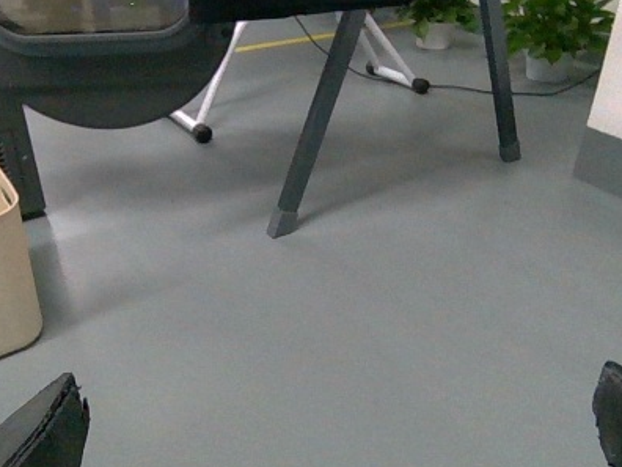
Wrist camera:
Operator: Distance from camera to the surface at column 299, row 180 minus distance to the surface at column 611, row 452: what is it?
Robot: Approximately 1.116 m
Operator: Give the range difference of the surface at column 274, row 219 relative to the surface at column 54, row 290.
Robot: Approximately 0.178 m
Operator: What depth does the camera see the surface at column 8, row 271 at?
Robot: Approximately 0.854 m
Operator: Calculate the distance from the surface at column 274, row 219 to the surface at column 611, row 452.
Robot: Approximately 1.143 m
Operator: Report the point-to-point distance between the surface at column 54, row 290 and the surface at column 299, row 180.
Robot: Approximately 0.493 m
